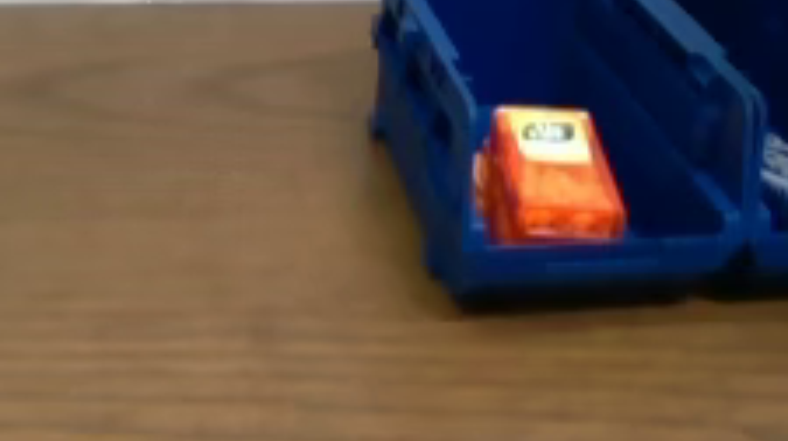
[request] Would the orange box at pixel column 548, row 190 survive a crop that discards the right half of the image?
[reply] no
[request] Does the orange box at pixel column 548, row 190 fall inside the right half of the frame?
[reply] yes
